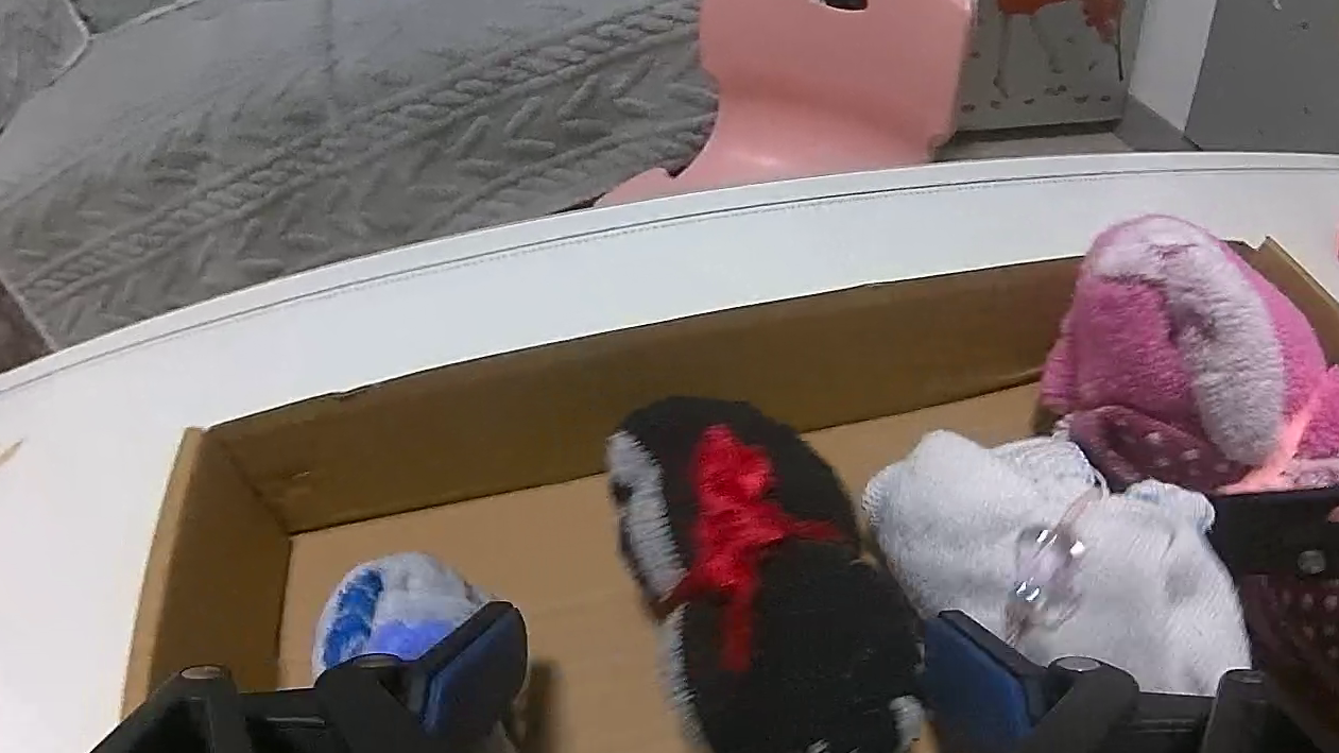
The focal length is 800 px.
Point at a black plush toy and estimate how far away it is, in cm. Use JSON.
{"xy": [767, 622], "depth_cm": 12.5}
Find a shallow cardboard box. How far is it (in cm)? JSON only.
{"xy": [215, 527], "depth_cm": 15.8}
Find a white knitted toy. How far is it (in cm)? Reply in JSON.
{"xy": [1053, 559], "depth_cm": 14.0}
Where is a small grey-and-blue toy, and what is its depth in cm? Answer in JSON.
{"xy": [384, 617], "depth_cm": 14.3}
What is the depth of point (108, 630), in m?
0.180
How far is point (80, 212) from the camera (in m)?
0.696
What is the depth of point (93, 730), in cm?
15.9
